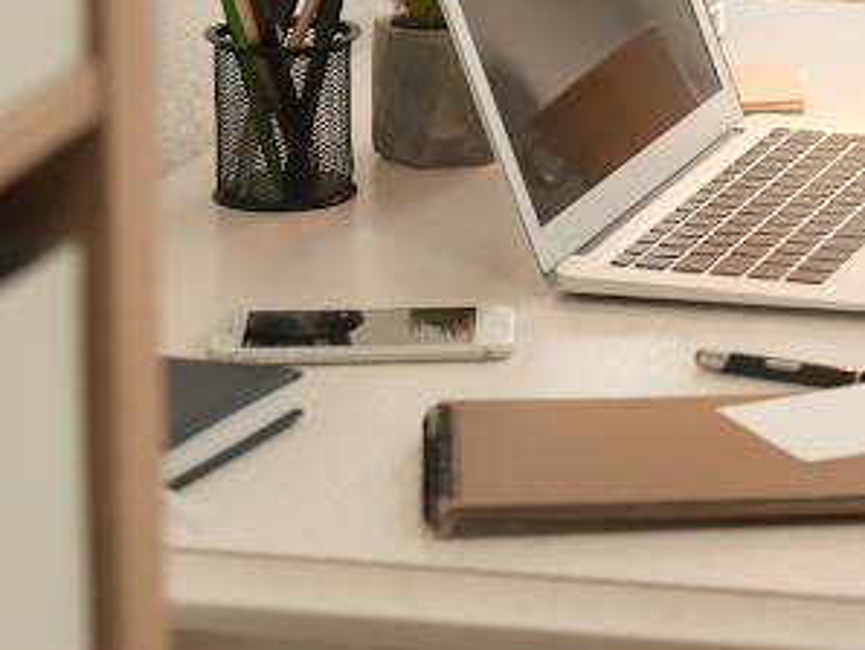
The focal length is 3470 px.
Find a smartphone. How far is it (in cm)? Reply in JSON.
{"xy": [364, 335], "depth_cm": 152.2}
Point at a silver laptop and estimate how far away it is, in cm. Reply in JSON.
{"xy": [671, 97], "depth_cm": 175.4}
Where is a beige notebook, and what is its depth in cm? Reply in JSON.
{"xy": [651, 468], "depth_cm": 136.9}
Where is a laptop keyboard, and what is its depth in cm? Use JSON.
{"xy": [790, 207], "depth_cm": 167.1}
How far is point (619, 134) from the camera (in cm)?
169.3
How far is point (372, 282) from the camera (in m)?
1.604
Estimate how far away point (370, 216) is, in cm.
169.8
